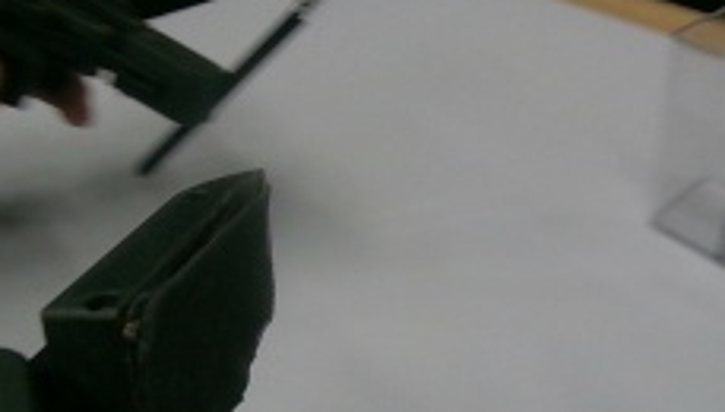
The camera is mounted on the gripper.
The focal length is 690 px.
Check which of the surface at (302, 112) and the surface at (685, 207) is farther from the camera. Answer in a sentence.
Checking the surface at (302, 112) against the surface at (685, 207), the farther from the camera turns out to be the surface at (302, 112).
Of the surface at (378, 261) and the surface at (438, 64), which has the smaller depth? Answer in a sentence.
From the camera's viewpoint, the closer of the surface at (378, 261) and the surface at (438, 64) is the surface at (378, 261).
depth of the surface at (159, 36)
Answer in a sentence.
The estimated depth of the surface at (159, 36) from the camera is 29.6 centimetres.
